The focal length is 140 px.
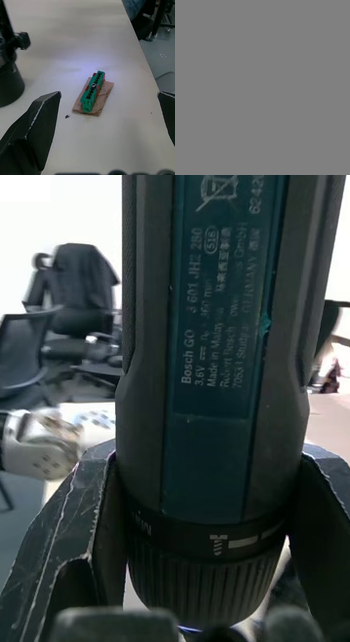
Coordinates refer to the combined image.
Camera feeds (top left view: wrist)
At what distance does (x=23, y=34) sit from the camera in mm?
117

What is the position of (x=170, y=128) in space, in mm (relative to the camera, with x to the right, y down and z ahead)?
(49, 24, 81)

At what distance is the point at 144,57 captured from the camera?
195 mm

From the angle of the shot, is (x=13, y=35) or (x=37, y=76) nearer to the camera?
(x=13, y=35)

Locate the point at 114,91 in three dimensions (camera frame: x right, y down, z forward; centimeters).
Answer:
(2.9, 0.4, 15.2)

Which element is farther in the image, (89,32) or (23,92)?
(89,32)

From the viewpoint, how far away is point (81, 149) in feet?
0.357

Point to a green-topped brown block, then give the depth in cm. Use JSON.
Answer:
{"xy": [93, 91], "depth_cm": 13.6}

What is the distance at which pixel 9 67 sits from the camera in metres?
0.127

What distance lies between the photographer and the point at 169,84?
0.315 m

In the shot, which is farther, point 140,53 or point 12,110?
point 140,53

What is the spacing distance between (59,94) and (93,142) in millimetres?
46

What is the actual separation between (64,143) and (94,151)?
2.4 centimetres

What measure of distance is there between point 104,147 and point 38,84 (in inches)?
3.78

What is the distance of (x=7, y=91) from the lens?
13.7cm

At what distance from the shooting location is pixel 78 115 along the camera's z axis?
0.432 ft

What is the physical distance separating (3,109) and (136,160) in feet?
0.404

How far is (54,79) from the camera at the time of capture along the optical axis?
16.6cm
